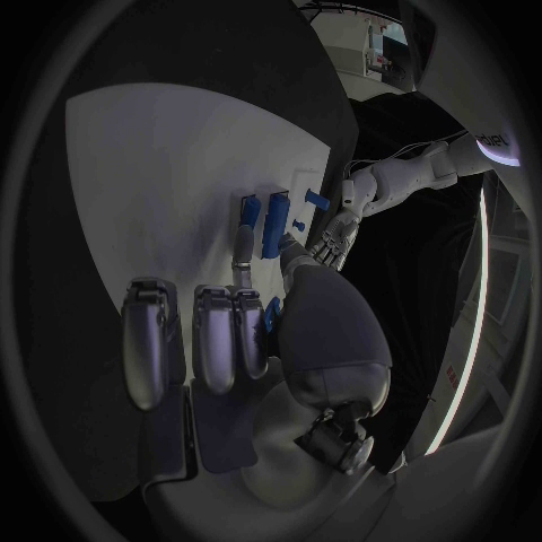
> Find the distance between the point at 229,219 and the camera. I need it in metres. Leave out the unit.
0.14
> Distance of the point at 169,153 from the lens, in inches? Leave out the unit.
3
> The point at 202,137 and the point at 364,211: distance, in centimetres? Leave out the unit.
48
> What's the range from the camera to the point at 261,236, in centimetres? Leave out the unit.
18
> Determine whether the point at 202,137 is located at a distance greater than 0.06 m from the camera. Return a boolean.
true
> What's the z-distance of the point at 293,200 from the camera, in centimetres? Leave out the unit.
22
